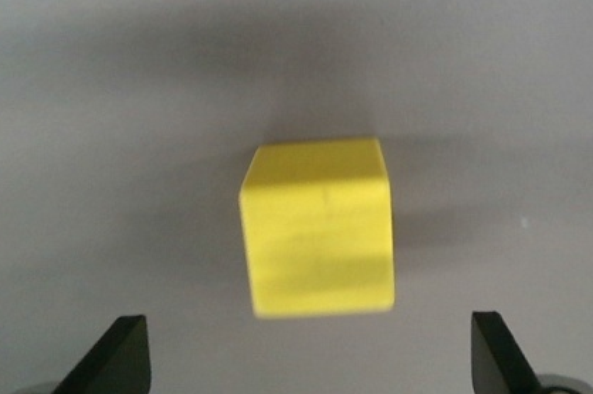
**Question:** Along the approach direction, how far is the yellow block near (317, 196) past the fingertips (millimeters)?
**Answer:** 22

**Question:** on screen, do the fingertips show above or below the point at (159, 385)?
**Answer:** Above

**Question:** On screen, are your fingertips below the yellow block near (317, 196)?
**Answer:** Yes

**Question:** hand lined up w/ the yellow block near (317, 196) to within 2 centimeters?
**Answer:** No

